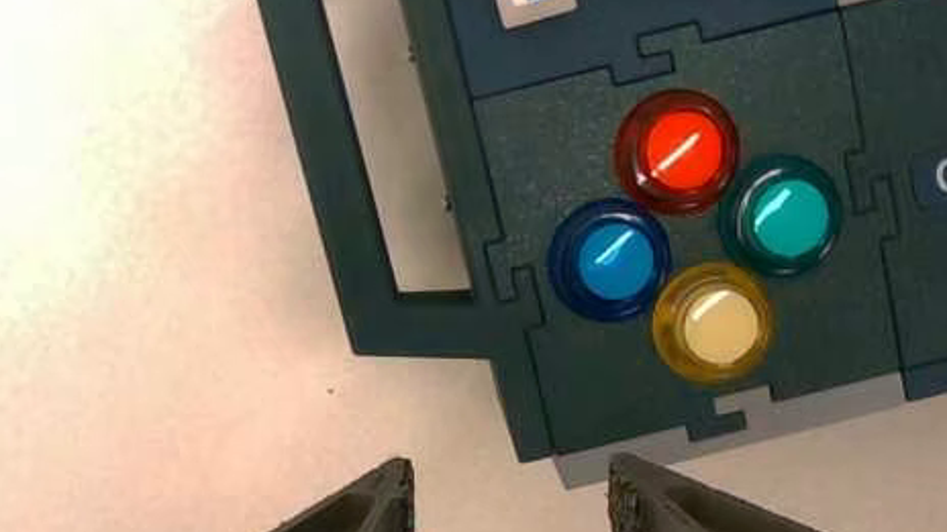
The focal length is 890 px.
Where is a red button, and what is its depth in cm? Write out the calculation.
Position in the image: (676, 147)
Endpoints: (615, 152), (739, 152)
Size in the image = 739 - 615 = 124 px
Real size ≈ 3.2 cm
Distance = focal length * real size / size in the image = 890 * 3.2 / 124 = 23.0 cm
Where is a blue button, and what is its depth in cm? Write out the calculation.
Position in the image: (617, 255)
Endpoints: (616, 223), (616, 300)
Size in the image = 300 - 223 = 77 px
Real size ≈ 2.0 cm
Distance = focal length * real size / size in the image = 890 * 2.0 / 77 = 23.1 cm
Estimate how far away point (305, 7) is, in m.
0.224
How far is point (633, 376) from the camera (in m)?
0.241
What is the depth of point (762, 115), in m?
0.232
